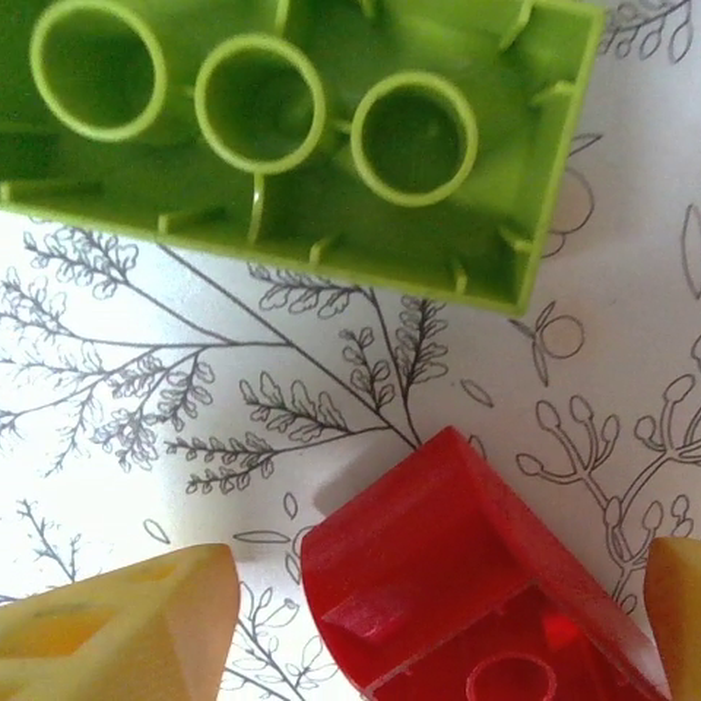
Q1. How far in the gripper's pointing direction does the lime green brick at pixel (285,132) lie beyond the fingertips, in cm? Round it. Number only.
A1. 1

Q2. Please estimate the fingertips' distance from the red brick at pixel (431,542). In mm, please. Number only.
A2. 18

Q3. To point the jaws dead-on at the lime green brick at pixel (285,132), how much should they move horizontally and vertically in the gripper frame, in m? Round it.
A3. 0.02 to the left, 0.07 up

